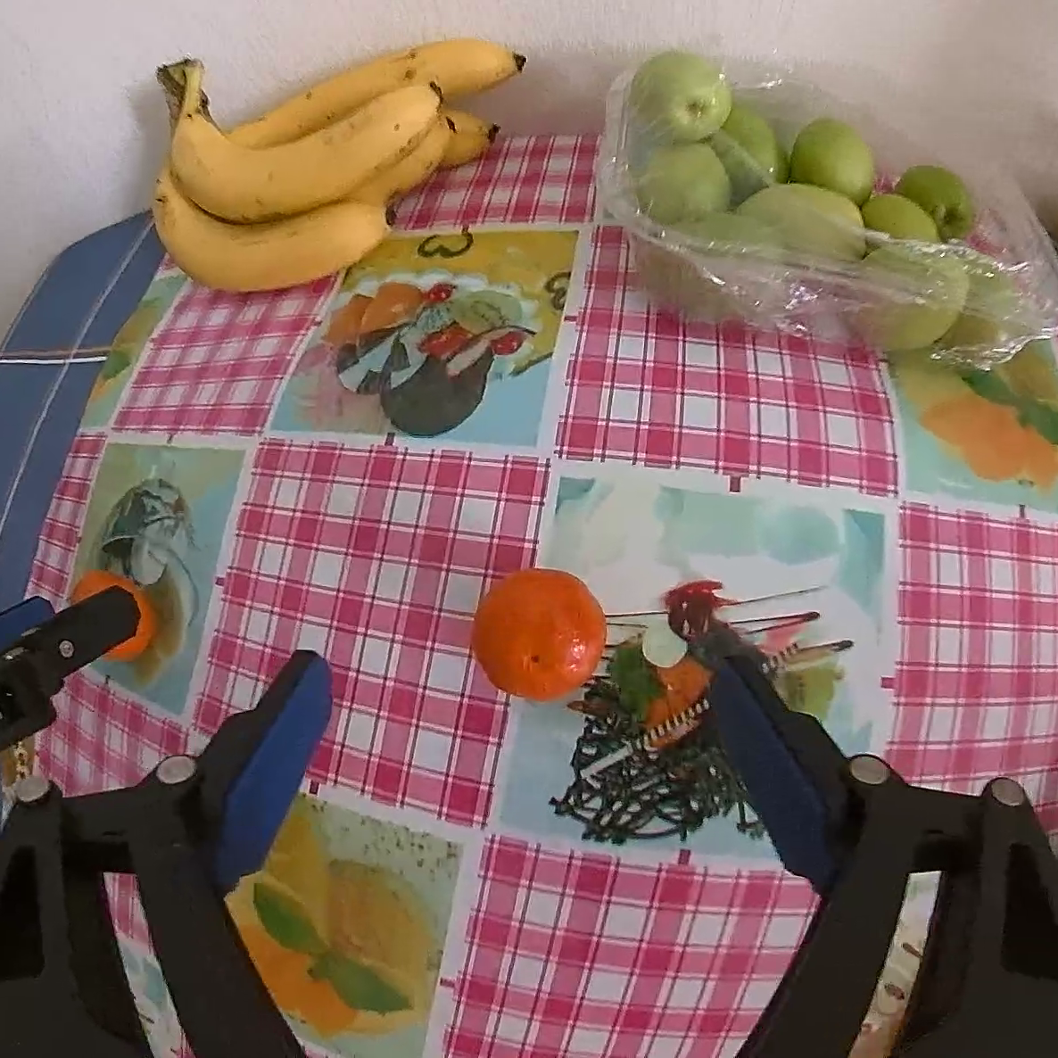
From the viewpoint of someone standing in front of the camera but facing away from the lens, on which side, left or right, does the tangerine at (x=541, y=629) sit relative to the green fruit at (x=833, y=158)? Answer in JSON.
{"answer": "left"}
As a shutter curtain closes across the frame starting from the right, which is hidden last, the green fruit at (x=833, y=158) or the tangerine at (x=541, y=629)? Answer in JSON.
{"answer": "the tangerine"}
